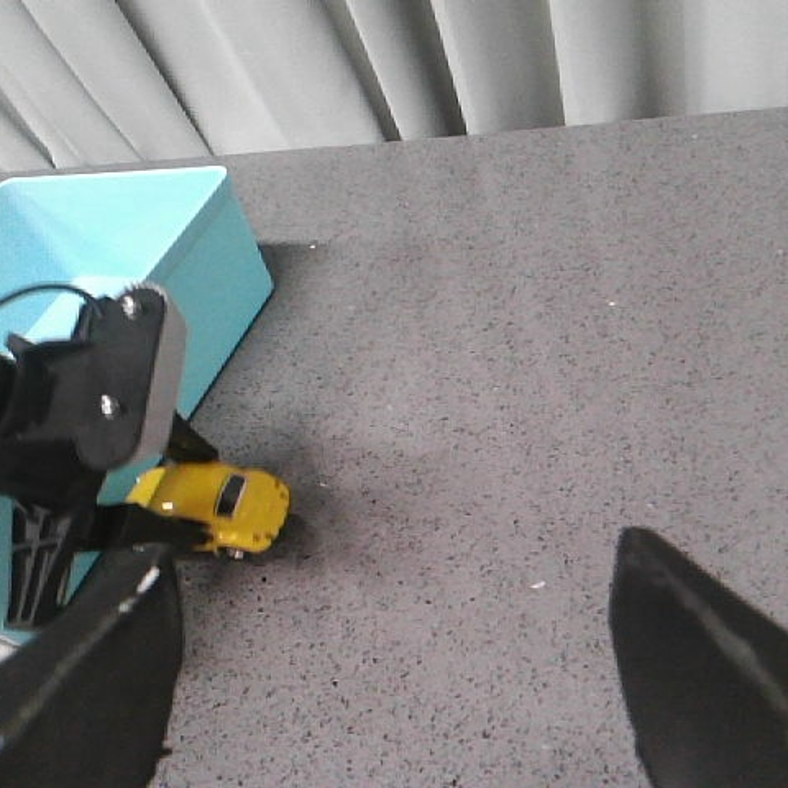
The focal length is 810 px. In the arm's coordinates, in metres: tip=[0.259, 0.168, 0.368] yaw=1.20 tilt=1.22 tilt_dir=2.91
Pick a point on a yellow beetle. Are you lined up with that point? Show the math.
Yellow beetle: at (243, 504)
Where the gripper would land if it went straight down: below the image
Offset right in the image ≈ -0.162 m
Offset up in the image ≈ 0.204 m
Image right, in the arm's axes = (cos(yaw), sin(yaw)) = (cos(1.20), sin(1.20)) = (0.362, 0.932)
Image up, in the arm's axes = (-sin(yaw), cos(yaw)) = (-0.932, 0.362)
Move = offset right * image right + offset up * image up = -0.162 * (0.362, 0.932) + 0.204 * (-0.932, 0.362) = (-0.249, -0.077) m
Goal = tip + move = (0.259, 0.168) + (-0.249, -0.077) = (0.010, 0.091) m
Length of the move = sqrt((-0.249)^2 + (-0.077)^2) = 0.261 m
Lined up (within 0.02 m)? 0.261 >= 0.02, so no
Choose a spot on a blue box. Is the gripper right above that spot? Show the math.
Blue box: at (174, 237)
Where the gripper would land if it went straight down: below the image
Offset right in the image ≈ -0.196 m
Offset up in the image ≈ 0.374 m
Image right, in the arm's axes = (cos(yaw), sin(yaw)) = (cos(1.20), sin(1.20)) = (0.362, 0.932)
Image up, in the arm's axes = (-sin(yaw), cos(yaw)) = (-0.932, 0.362)
Move = offset right * image right + offset up * image up = -0.196 * (0.362, 0.932) + 0.374 * (-0.932, 0.362) = (-0.420, -0.047) m
Goal = tip + move = (0.259, 0.168) + (-0.420, -0.047) = (-0.161, 0.121) m
Length of the move = sqrt((-0.420)^2 + (-0.047)^2) = 0.423 m
Lined up (within 0.02 m)? 0.423 >= 0.02, so no
